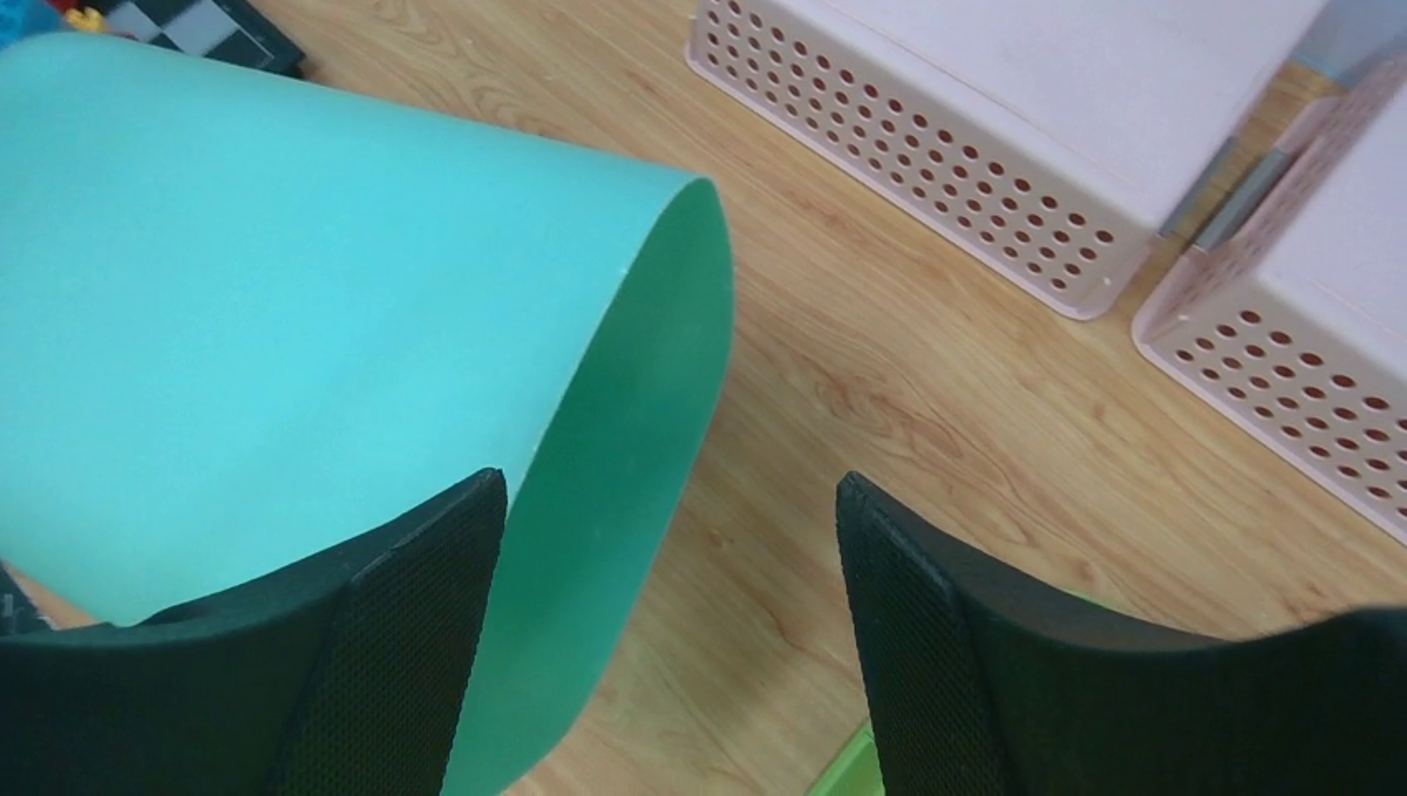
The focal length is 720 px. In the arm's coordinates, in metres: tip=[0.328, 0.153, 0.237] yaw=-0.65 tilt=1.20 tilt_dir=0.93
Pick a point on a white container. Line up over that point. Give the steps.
White container: pixel (1032, 116)
Spot straight below the gripper: (697, 575)
Error right in the picture ≈ 0.157 m
Error up in the picture ≈ 0.197 m
Picture right, in the arm's axes = (cos(yaw), sin(yaw)) = (cos(-0.65), sin(-0.65)) = (0.796, -0.605)
Picture up, in the arm's axes = (-sin(yaw), cos(yaw)) = (0.605, 0.796)
Move = error right × picture right + error up × picture up = 0.157 × (0.796, -0.605) + 0.197 × (0.605, 0.796) = (0.244, 0.062) m
Target = tip + move = (0.328, 0.153) + (0.244, 0.062) = (0.572, 0.215) m
Distance to move = √(0.244² + 0.062²) = 0.252 m
Lined up before the move (within 0.02 m)? 0.252 ≥ 0.02, so no
